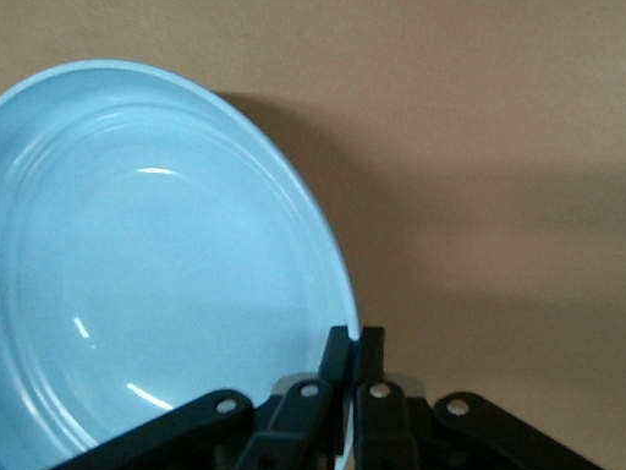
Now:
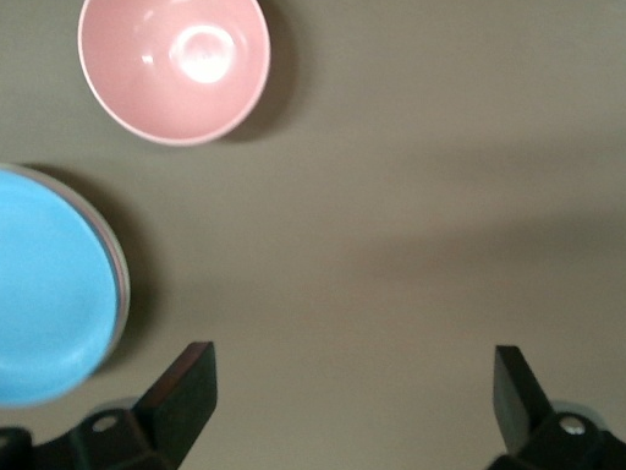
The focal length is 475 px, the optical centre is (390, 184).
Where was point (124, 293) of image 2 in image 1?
out of view
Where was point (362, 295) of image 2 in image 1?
out of view
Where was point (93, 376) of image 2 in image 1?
out of view
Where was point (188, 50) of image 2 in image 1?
out of view
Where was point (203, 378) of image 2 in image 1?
on the gripper
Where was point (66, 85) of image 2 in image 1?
out of view
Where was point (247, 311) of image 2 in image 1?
out of view
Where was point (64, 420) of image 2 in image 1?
out of view
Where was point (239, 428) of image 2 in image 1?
out of view
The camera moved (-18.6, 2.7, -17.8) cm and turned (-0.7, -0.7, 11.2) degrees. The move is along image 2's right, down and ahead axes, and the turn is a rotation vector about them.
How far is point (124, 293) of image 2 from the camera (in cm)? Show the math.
In image 1: out of view, so can't triangulate
Estimated depth: about 38.9 cm
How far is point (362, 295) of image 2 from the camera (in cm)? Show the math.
In image 1: out of view, so can't triangulate
Estimated depth: about 41.8 cm
